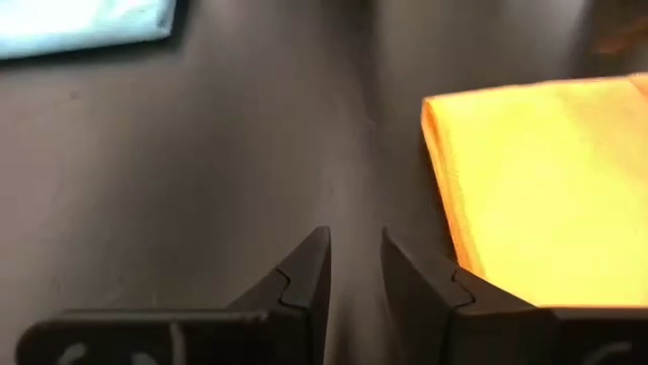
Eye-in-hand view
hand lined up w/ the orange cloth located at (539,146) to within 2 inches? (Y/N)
N
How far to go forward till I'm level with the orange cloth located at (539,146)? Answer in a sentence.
Moving straight along its axis, the tool tip reaches the level of the orange cloth located at (539,146) after 1.9 inches.
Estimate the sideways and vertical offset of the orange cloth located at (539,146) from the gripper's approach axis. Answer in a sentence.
To center the orange cloth located at (539,146) on the tool axis, the gripper moves 3.4 inches right and 0.9 inches up.
